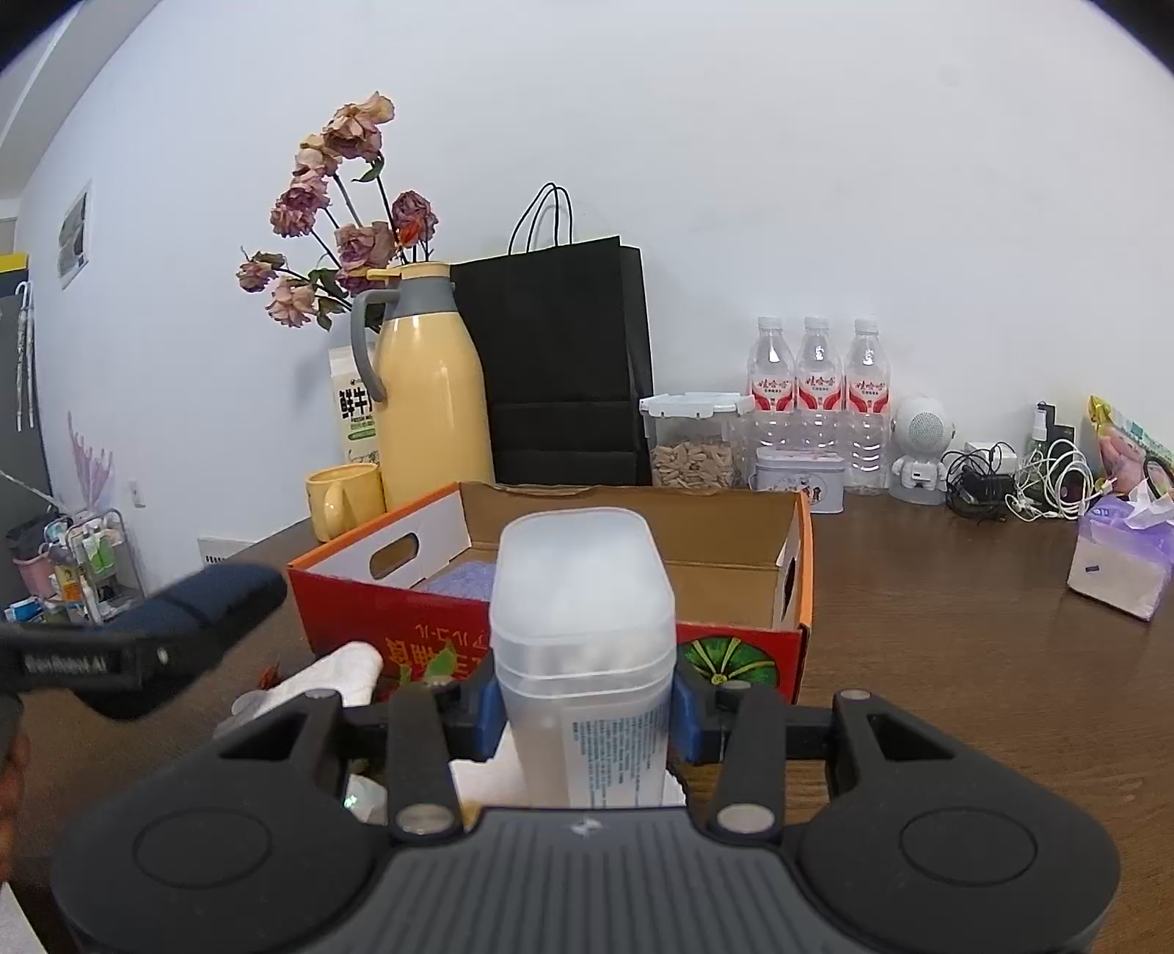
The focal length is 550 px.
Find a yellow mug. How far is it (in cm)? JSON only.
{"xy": [345, 500], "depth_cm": 56.9}
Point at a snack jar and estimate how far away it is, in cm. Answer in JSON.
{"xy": [694, 441], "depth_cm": 60.9}
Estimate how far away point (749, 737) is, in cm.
7.6
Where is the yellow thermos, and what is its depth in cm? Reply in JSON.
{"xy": [434, 397], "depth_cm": 57.4}
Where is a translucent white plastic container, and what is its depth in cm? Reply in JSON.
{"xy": [584, 632], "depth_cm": 9.9}
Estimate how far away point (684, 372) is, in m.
0.712
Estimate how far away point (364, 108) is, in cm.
42.6
